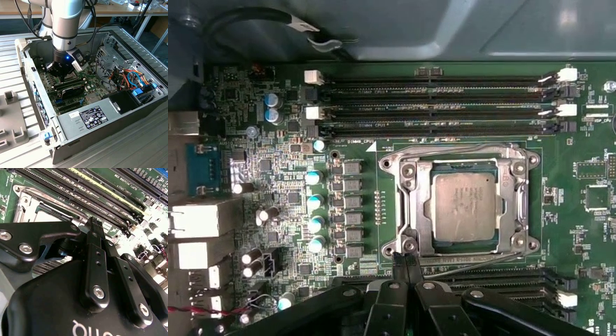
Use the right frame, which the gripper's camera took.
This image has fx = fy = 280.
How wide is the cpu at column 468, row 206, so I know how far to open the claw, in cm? I'd put it at 4.1 centimeters.
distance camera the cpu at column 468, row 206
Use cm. I'd say 17.3 centimeters.
